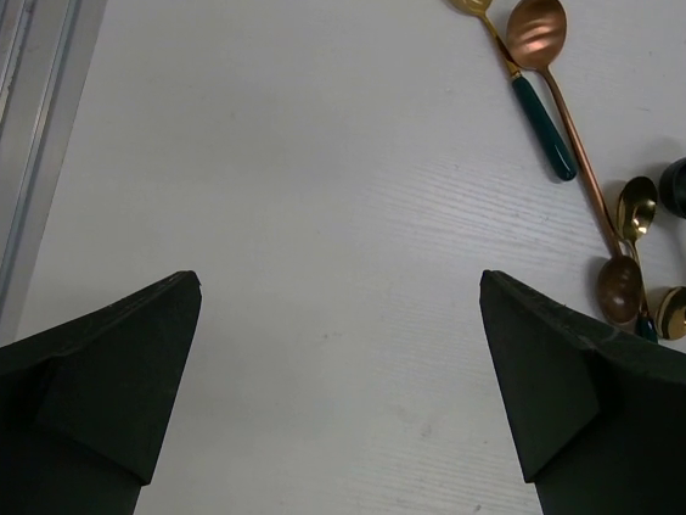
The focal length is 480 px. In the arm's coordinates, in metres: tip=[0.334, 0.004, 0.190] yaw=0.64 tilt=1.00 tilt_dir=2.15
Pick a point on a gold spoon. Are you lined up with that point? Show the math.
Gold spoon: pixel (680, 311)
Where the gripper would land if it went straight down: (323, 281)
Offset right in the picture ≈ 0.253 m
Offset up in the picture ≈ -0.023 m
Picture right, in the arm's axes = (cos(yaw), sin(yaw)) = (cos(0.64), sin(0.64)) = (0.802, 0.597)
Picture up, in the arm's axes = (-sin(yaw), cos(yaw)) = (-0.597, 0.802)
Move = offset right · picture right + offset up · picture up = 0.253 · (0.802, 0.597) + (-0.023) · (-0.597, 0.802) = (0.217, 0.133) m
New position = tip + move = (0.334, 0.004) + (0.217, 0.133) = (0.551, 0.137) m
Length of the move = √(0.217² + 0.133²) = 0.255 m
Lined up (within 0.02 m)? 0.255 ≥ 0.02, so no
